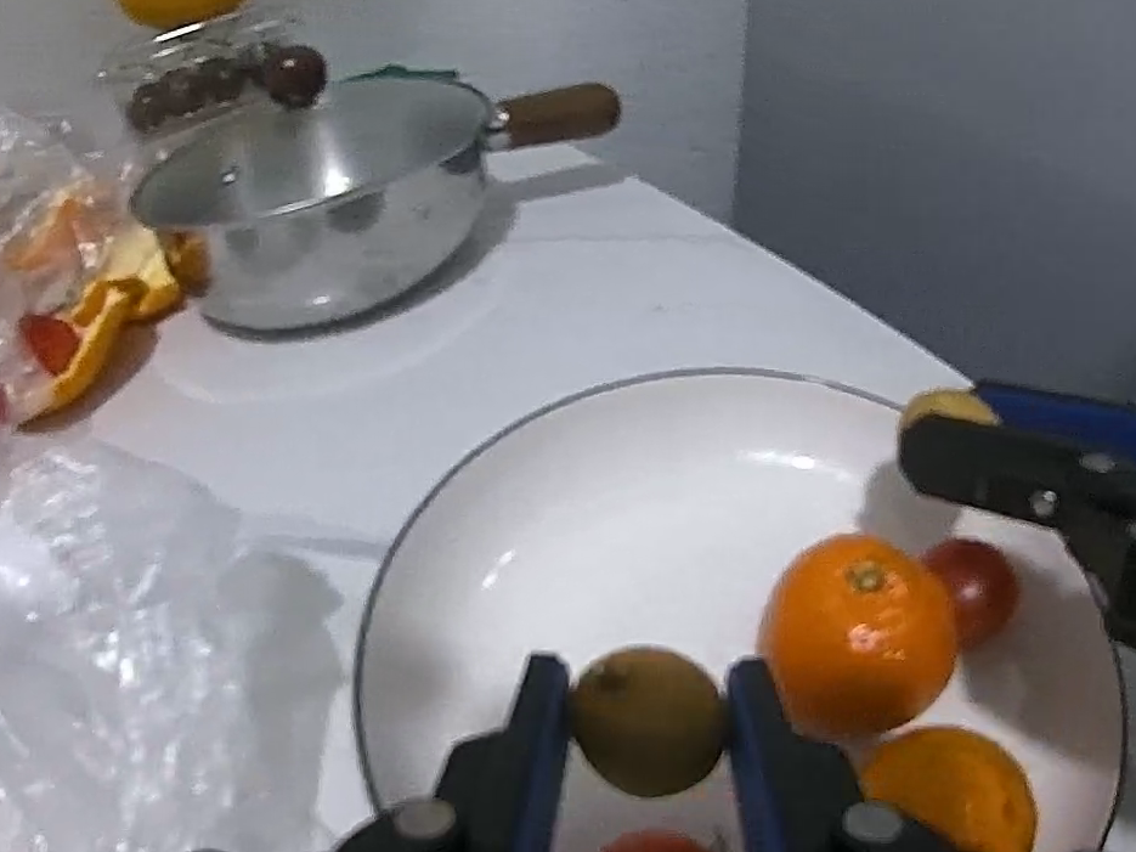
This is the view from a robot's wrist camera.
Operator: Which way, leftward or rightward in the camera's view, must the brownish-green fruit at pixel x=648, y=720 be slid to knock into the cherry tomato at pixel x=973, y=587?
[A] rightward
[B] leftward
Robot: [A] rightward
Operator: In image terms, which way, right or left, should the gripper shift to go from the cherry tomato at pixel x=973, y=587 over to the brownish-green fruit at pixel x=648, y=720?
[A] right
[B] left
Robot: [B] left
Operator: Scanning the photo bottom row first and moving up, which gets encountered earlier, the cherry tomato at pixel x=973, y=587 or the brownish-green fruit at pixel x=648, y=720?
[A] the cherry tomato
[B] the brownish-green fruit
Robot: [B] the brownish-green fruit
Operator: Scanning this photo from top to bottom, which do you reach first, the cherry tomato at pixel x=973, y=587 or the brownish-green fruit at pixel x=648, y=720?
[A] the brownish-green fruit
[B] the cherry tomato
Robot: [B] the cherry tomato
